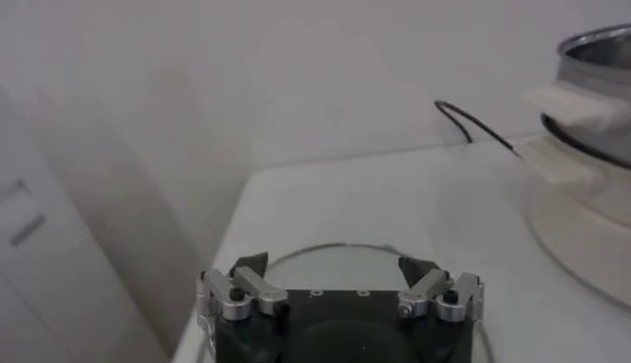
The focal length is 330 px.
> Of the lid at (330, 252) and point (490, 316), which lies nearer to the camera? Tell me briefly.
Looks like point (490, 316).
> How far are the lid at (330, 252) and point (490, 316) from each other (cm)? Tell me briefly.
That's roughly 19.6 cm.
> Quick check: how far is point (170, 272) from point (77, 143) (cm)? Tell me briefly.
Best guess: 37.4 cm.
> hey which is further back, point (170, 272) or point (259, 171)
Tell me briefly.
Point (170, 272), it's more distant.
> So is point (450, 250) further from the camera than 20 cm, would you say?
Yes
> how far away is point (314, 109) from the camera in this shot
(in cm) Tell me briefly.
63.2 cm or so.
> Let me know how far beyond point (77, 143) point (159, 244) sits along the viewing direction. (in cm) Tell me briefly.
12.9 cm farther.
